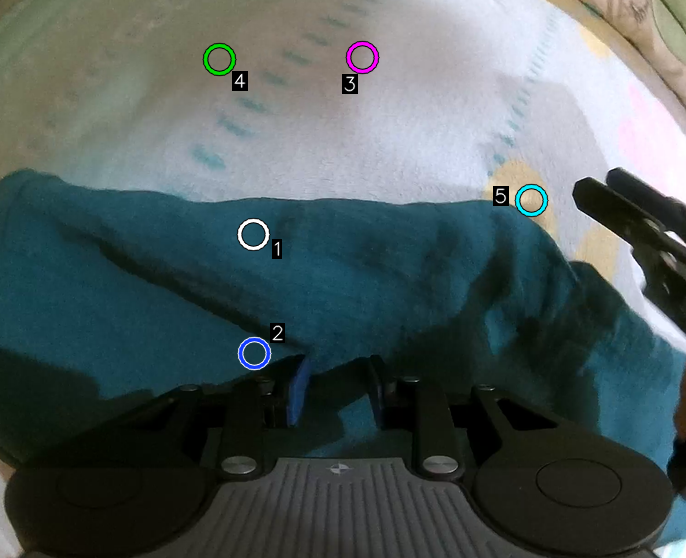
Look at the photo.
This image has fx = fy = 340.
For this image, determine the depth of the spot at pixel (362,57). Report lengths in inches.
7.7 inches
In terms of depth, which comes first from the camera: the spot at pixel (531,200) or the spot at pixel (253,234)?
The spot at pixel (253,234)
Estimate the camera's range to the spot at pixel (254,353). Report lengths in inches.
5.3 inches
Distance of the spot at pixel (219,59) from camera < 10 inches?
Yes
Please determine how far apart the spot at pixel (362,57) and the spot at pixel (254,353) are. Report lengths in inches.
7.8 inches
